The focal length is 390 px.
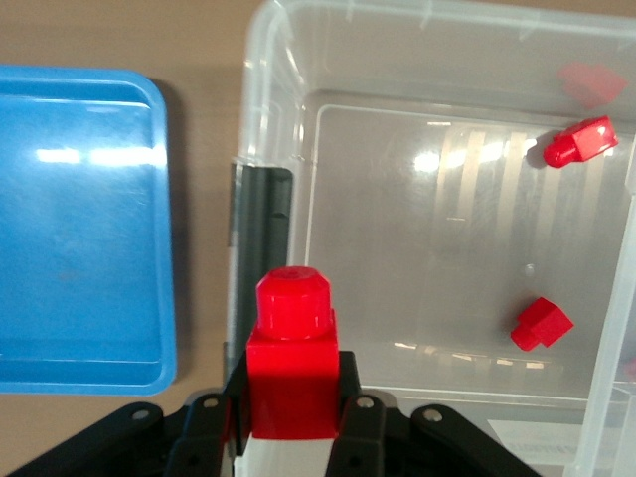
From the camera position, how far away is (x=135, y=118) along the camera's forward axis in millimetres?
385

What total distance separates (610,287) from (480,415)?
0.206 metres

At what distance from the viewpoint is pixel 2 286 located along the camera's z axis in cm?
41.6

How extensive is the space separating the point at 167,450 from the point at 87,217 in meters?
0.369

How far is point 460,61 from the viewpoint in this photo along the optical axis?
27.8 centimetres

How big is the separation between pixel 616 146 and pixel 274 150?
0.376 metres

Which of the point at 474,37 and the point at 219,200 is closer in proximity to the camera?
the point at 474,37

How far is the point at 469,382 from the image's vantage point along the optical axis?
1.471 ft

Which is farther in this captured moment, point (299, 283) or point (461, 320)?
point (461, 320)

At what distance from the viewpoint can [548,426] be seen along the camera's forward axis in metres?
0.435

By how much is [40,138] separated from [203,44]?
0.629ft

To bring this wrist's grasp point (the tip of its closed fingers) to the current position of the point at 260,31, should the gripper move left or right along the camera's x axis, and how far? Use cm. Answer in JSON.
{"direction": "left", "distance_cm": 2.5}

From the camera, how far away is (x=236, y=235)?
24.5cm

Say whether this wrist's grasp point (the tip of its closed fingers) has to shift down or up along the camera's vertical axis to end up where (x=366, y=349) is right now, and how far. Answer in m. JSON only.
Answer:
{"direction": "down", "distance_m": 0.059}

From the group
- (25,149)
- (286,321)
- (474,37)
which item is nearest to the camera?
(286,321)

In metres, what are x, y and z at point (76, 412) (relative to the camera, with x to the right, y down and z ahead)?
(-0.286, 0.199, 0.445)

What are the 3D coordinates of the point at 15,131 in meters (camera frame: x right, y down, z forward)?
(-0.309, -0.112, 0.386)

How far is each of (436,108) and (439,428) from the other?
35.0 centimetres

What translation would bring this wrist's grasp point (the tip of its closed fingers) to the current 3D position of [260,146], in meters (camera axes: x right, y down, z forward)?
(-0.026, -0.120, 0.067)

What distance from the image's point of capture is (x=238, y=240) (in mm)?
244

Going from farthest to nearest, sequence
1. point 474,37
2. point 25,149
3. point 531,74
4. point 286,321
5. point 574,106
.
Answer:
point 25,149 > point 574,106 > point 531,74 > point 474,37 > point 286,321

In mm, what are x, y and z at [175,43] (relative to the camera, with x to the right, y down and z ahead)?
(-143, -196, 375)

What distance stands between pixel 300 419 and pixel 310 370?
0.060 ft

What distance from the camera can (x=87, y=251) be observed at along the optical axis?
16.16 inches

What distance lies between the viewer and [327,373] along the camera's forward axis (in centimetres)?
13.2

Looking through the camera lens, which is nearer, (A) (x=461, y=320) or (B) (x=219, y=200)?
(B) (x=219, y=200)

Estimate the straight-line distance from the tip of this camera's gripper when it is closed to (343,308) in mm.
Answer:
265
